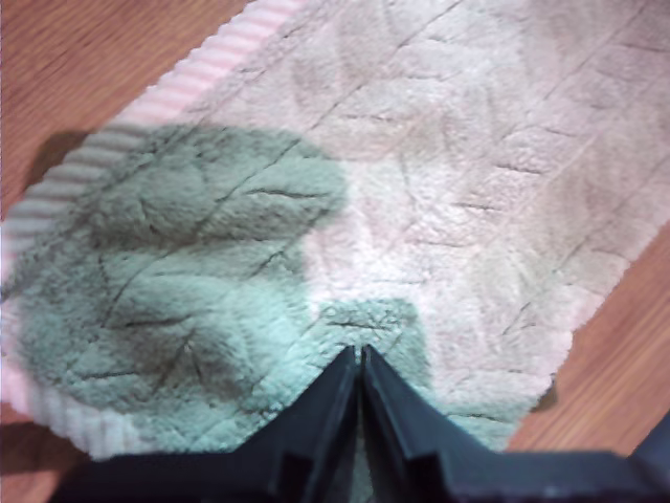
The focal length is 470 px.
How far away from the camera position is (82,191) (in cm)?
12.9

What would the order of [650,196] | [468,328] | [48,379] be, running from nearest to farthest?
1. [48,379]
2. [468,328]
3. [650,196]

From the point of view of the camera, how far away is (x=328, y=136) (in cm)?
14.4

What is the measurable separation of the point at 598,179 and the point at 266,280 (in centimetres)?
11.3

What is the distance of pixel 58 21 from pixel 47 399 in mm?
111

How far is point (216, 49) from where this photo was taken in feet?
0.480

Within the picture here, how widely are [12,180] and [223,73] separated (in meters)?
0.068

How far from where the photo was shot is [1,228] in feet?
0.409

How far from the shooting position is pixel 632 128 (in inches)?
6.41

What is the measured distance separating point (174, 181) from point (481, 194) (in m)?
0.093

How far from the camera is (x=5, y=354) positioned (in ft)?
0.392

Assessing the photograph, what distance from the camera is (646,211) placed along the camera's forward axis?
0.523 ft

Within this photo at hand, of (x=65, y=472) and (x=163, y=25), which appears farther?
(x=163, y=25)

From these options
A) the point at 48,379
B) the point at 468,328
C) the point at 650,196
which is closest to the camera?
the point at 48,379

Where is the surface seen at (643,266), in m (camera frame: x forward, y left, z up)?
(0.168, -0.106, -0.003)

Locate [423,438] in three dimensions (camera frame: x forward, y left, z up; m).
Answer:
(0.083, -0.014, -0.032)

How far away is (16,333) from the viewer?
121mm

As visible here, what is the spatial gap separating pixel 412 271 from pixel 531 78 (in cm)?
8.0

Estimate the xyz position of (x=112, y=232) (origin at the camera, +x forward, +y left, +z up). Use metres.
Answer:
(0.128, 0.062, 0.007)

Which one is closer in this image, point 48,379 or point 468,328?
point 48,379

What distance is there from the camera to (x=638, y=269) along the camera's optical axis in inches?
6.58

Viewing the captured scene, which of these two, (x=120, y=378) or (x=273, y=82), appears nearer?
(x=120, y=378)

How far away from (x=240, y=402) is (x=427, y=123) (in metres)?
0.101
